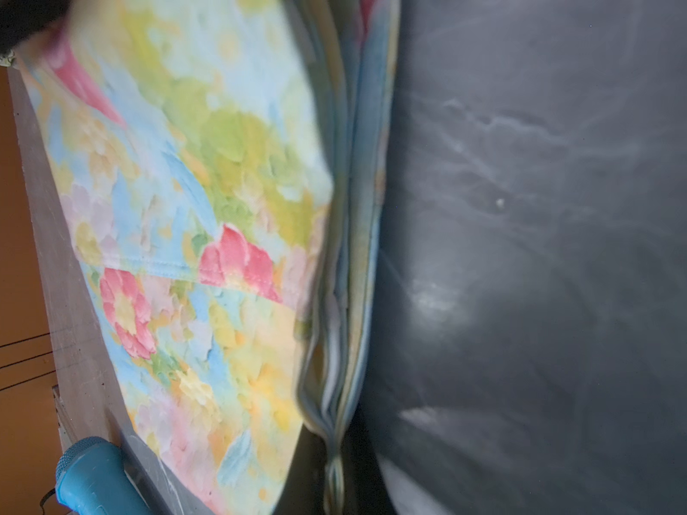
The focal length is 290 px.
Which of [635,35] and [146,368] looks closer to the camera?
[635,35]

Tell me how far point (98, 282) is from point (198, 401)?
0.10m

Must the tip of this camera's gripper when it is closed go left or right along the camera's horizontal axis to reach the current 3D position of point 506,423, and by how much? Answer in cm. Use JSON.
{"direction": "right", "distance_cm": 4.3}

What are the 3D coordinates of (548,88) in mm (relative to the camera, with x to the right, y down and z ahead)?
(40, -31, 56)

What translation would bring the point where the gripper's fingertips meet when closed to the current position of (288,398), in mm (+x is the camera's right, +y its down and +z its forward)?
(-15, -2, 5)

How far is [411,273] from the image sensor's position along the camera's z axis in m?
0.08

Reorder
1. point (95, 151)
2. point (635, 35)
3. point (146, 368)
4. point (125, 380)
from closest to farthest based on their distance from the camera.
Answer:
point (635, 35) → point (95, 151) → point (146, 368) → point (125, 380)

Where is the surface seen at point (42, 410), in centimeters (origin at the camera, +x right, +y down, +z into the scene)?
(-57.2, 27.2, 53.8)

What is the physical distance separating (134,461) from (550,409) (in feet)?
1.15

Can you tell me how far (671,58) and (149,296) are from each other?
0.589 ft

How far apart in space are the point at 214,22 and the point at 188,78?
0.02 m

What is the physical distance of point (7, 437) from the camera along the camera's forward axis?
50.7 centimetres

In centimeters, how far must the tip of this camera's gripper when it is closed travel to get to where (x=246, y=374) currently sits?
3.7

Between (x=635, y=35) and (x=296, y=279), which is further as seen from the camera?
(x=296, y=279)

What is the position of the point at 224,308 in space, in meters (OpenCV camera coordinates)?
(-0.045, 0.018, 0.107)

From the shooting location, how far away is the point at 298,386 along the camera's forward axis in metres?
0.08

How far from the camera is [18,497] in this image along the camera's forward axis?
1.789ft

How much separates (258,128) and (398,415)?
0.280 ft

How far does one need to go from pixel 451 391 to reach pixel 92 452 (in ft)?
1.17

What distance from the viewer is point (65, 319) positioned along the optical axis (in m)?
0.38

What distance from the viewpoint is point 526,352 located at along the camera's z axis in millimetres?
67

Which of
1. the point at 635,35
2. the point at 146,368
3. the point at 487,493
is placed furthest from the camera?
the point at 146,368

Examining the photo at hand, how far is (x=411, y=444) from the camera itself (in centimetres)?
8.8

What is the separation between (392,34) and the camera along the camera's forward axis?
6.7 cm

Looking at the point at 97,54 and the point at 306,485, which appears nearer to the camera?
the point at 306,485

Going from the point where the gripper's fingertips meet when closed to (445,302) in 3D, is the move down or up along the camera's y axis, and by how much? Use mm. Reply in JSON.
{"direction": "up", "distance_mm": 37}

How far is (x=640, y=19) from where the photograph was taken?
4.9 cm
